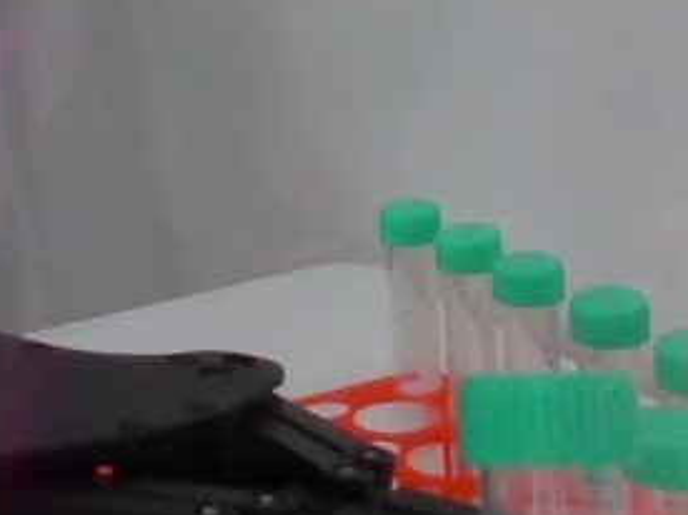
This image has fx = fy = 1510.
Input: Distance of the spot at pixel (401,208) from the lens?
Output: About 525 mm
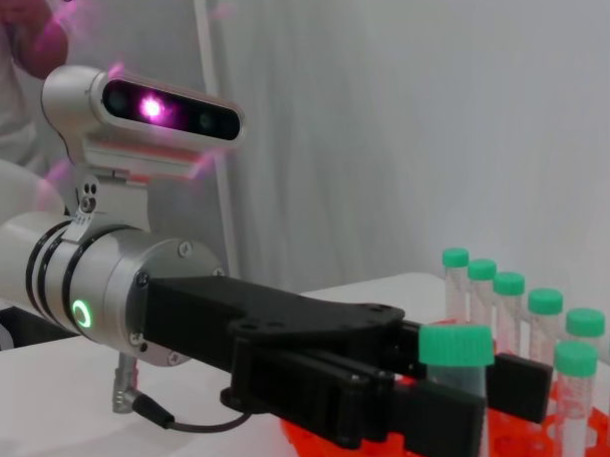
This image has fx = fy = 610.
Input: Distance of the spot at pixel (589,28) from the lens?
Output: About 516 mm
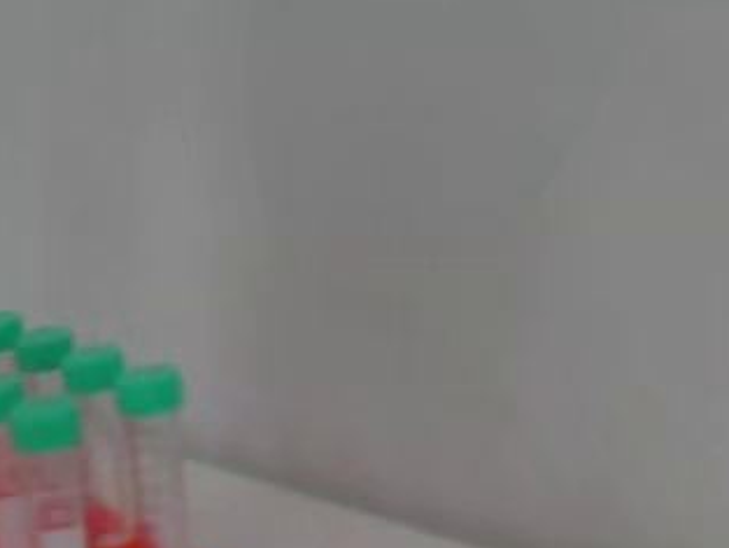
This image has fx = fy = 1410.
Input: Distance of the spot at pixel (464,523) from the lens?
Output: About 617 mm
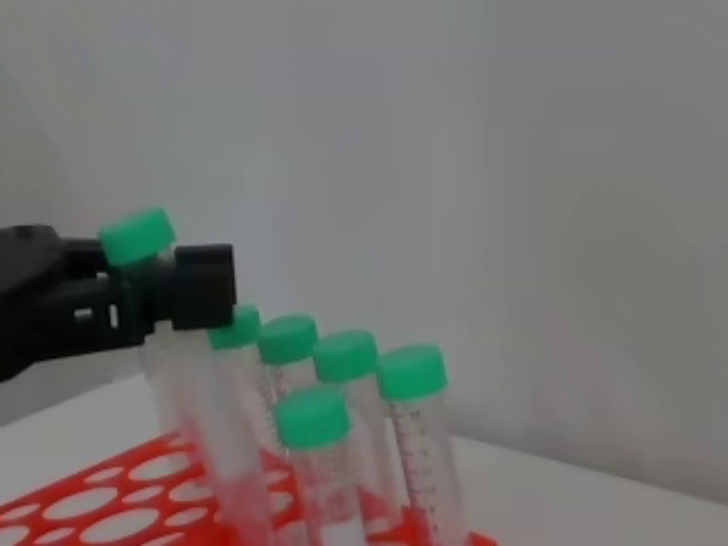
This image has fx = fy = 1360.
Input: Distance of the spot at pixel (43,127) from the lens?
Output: About 882 mm
